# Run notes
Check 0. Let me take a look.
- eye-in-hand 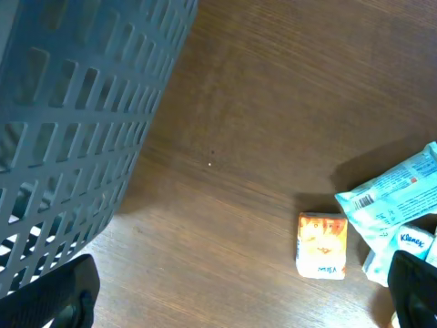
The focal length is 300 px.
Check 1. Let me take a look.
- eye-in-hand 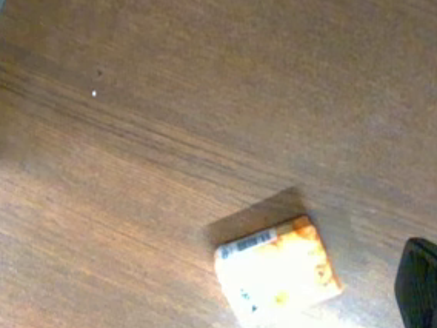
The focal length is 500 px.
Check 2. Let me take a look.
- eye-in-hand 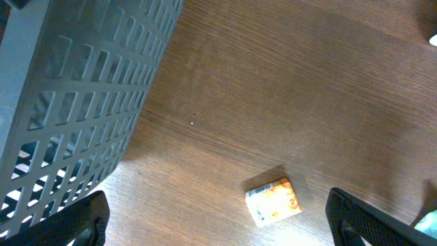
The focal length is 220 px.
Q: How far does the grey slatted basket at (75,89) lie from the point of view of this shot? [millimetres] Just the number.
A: 163
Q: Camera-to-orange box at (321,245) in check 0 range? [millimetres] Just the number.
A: 345
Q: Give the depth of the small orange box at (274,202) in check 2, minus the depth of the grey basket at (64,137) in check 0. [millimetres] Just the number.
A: 153
